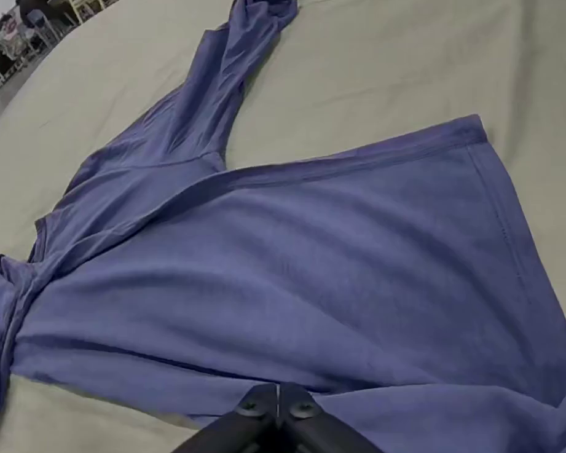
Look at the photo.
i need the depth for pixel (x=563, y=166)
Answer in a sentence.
Relative to the camera, pixel (x=563, y=166) sits at a depth of 17.7 centimeters.

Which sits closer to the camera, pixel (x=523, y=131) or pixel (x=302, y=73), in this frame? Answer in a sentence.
Depth-wise, of pixel (x=523, y=131) and pixel (x=302, y=73), the nearer is pixel (x=523, y=131).

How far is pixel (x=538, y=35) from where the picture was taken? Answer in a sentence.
The camera is separated from pixel (x=538, y=35) by 23.9 centimeters.

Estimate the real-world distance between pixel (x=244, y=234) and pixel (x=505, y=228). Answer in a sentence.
The estimated distance from pixel (x=505, y=228) to pixel (x=244, y=234) is 16.7 centimeters.

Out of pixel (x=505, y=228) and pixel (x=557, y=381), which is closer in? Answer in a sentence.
Of pixel (x=505, y=228) and pixel (x=557, y=381), nearest the camera position is pixel (x=557, y=381).

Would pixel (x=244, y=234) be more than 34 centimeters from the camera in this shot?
nope

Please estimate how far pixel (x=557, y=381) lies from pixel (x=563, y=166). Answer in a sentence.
From pixel (x=557, y=381) to pixel (x=563, y=166) it is 13.4 centimeters.

